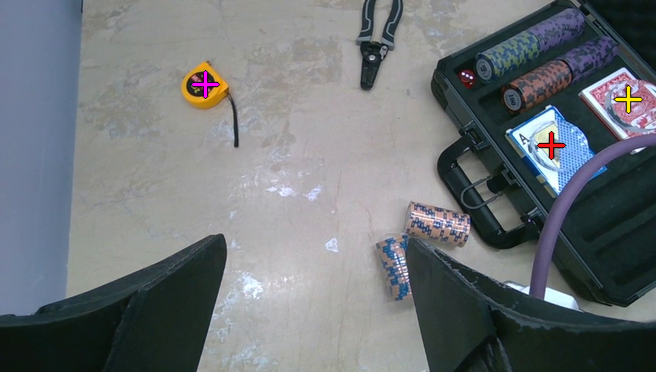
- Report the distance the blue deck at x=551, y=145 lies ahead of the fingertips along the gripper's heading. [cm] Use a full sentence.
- Moving straight along its axis, the tool tip reaches the level of the blue deck at x=551, y=145 after 19.7 centimeters.
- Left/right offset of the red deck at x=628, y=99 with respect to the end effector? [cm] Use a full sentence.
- The arm's lateral step to align the jaws with the red deck at x=628, y=99 is 34.8 centimeters to the right.
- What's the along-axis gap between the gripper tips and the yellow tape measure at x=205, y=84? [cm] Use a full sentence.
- The remaining forward travel before the fingers are even with the yellow tape measure at x=205, y=84 is 33.3 centimeters.
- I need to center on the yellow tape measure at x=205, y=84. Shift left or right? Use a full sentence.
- In this image, the yellow tape measure at x=205, y=84 sits on the gripper's left.
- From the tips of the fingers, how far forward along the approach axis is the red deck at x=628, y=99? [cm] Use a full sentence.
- Along where the gripper points, the separation between its tips and the red deck at x=628, y=99 is 24.8 centimeters.
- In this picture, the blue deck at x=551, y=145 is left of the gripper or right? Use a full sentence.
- Relative to the gripper, the blue deck at x=551, y=145 is on the right.
